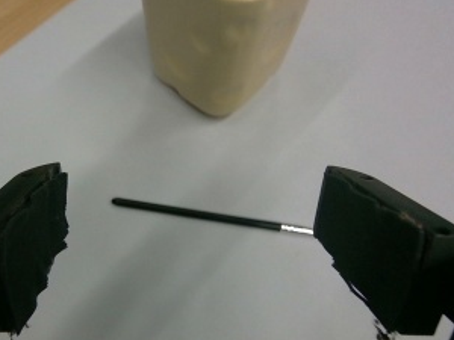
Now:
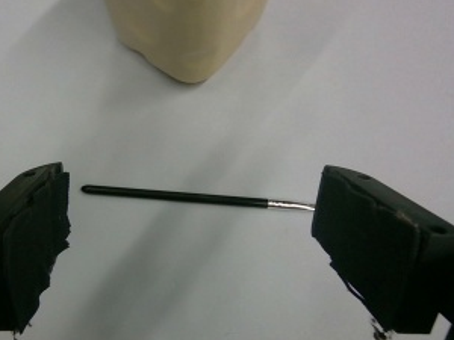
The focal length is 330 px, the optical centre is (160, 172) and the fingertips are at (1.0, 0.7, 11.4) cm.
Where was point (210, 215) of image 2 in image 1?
[224, 233]
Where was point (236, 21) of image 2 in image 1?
[261, 66]
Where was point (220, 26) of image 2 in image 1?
[247, 68]
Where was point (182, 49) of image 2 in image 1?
[211, 85]
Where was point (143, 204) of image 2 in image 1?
[162, 219]
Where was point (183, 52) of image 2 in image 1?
[212, 87]
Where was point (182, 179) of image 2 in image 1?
[200, 199]
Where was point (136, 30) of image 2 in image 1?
[173, 67]
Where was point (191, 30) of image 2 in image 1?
[222, 70]
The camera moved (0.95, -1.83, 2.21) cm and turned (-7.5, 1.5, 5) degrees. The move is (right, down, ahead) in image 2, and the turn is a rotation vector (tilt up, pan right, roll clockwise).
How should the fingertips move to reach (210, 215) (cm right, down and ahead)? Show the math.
Match in image 1: (224, 233)
Lens distortion: small
Without the rotation = (224, 233) rotated by (7.5, -1.5, -5) degrees = (217, 184)
Disparity in y = 184 - 215 = -31 px
Pixels from centre = 184 - 172 = 12 px
Depth = (focal length * move down - pixels from centre * move ahead) / disparity = (330 * (-1.83) - 12 * 2.21) / (-31) = (-603.9 - 26.52) / (-31) = -630.42 / (-31) = 20.3 cm
Right of the camera = (x - centre x) * depth / focal length = (210 - 160) * 20.3 / 330 = 3.1 cm
Down from the camera = (y - centre y) * depth / focal length = (215 - 172) * 20.3 / 330 = 2.6 cm
From the fingertips = (right, down, depth) - fingertips = (3.1, 2.6, 20.3) - (1.0, 0.7, 11.4) = (2.1, 1.9, 8.9) cm
Would the fingertips close on that exact spot? no
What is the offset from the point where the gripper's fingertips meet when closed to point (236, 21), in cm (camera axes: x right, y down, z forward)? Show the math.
Match in image 1: (261, 66)
Lens distortion: small
Without the rotation = (261, 66) rotated by (7.5, -1.5, -5) degrees = (245, 8)
Disparity in y = 8 - 21 = -13 px
Pixels from centre = 8 - 172 = -164 px
Depth = (focal length * move down - pixels from centre * move ahead) / disparity = (330 * (-1.83) - (-164) * 2.21) / (-13) = (-603.9 - (-362.44)) / (-13) = -241.46 / (-13) = 18.6 cm
Right of the camera = (x - centre x) * depth / focal length = (236 - 160) * 18.6 / 330 = 4.3 cm
Down from the camera = (y - centre y) * depth / focal length = (21 - 172) * 18.6 / 330 = -8.5 cm
From the fingertips = (right, down, depth) - fingertips = (4.3, -8.5, 18.6) - (1.0, 0.7, 11.4) = (3.3, -9.2, 7.2) cm
Would the fingertips close on that exact spot? no
